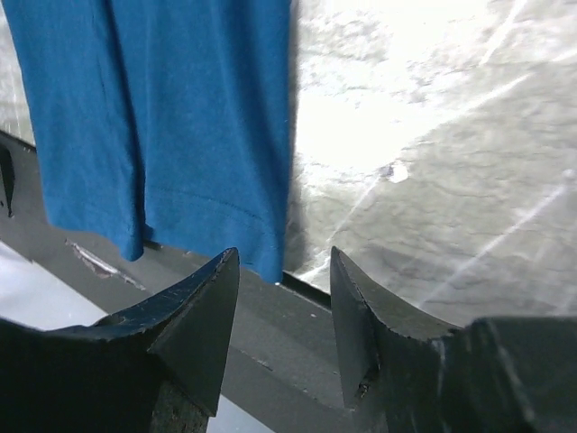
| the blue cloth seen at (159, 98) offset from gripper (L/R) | 2.8 inches to the left |
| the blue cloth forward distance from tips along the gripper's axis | 3.6 inches |
